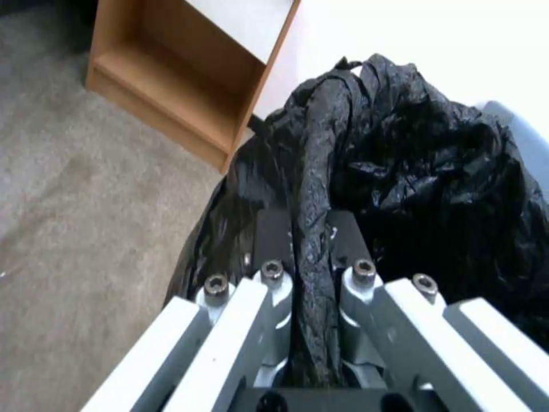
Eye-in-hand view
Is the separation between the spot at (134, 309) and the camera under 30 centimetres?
no
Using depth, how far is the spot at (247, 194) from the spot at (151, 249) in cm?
Around 48.3 centimetres.
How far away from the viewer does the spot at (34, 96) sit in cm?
Its depth is about 59.1 centimetres.
